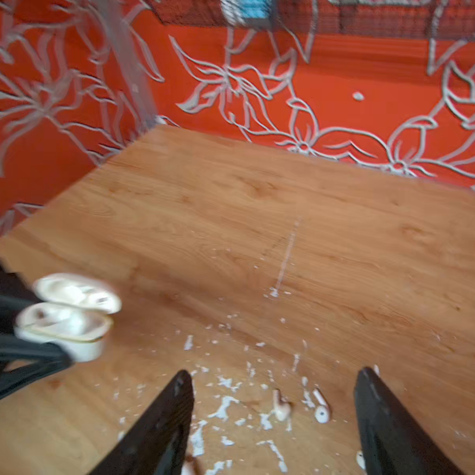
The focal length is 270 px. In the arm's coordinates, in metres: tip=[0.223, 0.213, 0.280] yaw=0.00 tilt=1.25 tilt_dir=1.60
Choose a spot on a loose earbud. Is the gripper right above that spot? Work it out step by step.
Loose earbud: at (320, 411)
Where the gripper would land: (295, 469)
Gap right in the image ≈ 0.031 m
Gap up in the image ≈ 0.049 m
Image right, in the arm's axes = (cos(yaw), sin(yaw)) = (cos(0.00), sin(0.00)) = (1.000, 0.000)
Image up, in the arm's axes = (-sin(yaw), cos(yaw)) = (0.000, 1.000)
Move = gap right * image right + gap up * image up = 0.031 * (1.000, 0.000) + 0.049 * (0.000, 1.000) = (0.031, 0.049) m
Goal = tip + move = (0.223, 0.213) + (0.031, 0.049) = (0.254, 0.262) m
Length of the move = sqrt(0.031^2 + 0.049^2) = 0.058 m
Lined up (within 0.02 m)? 0.058 >= 0.02, so no
